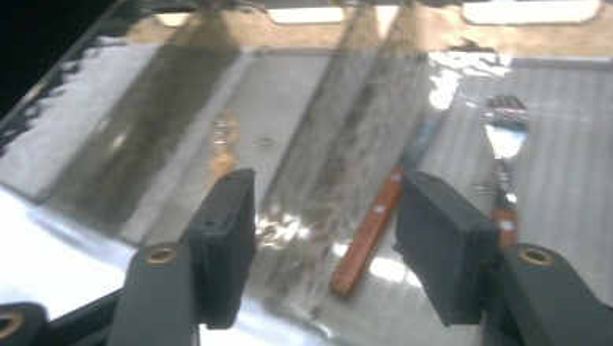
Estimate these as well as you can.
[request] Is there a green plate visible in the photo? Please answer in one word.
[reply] No
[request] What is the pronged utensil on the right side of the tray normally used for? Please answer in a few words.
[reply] Picking up and eating food
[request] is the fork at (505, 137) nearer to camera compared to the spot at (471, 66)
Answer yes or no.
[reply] Yes.
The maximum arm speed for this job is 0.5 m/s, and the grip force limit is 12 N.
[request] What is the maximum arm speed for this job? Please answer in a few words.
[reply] 0.5 m/s
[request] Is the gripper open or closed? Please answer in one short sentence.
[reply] The gripper is open.
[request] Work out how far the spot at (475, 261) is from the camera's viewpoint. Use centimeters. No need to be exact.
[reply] 7 cm.
